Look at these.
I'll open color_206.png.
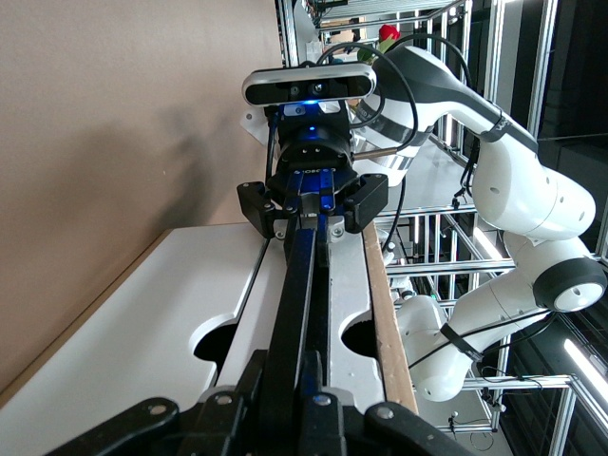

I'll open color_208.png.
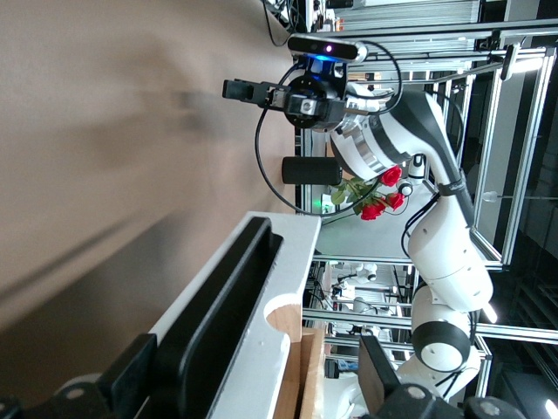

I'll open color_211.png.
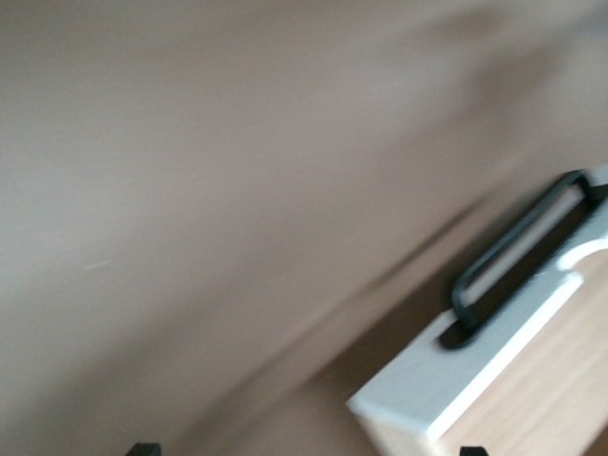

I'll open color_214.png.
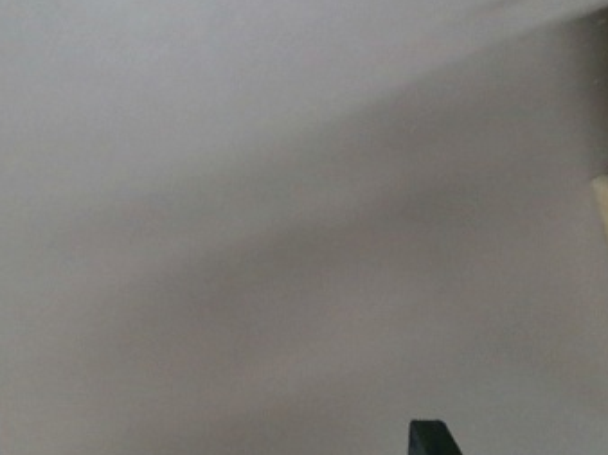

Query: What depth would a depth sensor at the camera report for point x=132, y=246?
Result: 57.2 cm
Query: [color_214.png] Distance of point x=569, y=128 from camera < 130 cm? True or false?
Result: true
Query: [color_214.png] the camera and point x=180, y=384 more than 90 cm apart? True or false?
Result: false
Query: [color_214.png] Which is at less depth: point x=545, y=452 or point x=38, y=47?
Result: point x=38, y=47
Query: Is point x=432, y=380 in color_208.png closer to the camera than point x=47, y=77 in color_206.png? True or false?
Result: false
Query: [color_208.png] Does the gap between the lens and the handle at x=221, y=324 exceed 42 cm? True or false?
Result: false
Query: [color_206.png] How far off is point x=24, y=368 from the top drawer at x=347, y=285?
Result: 20.0 cm
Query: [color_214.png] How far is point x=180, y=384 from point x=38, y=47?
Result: 30.4 cm
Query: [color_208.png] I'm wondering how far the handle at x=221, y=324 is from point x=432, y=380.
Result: 56.0 cm
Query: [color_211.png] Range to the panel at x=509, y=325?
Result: 28.9 cm
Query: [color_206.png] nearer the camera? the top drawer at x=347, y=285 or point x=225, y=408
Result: point x=225, y=408
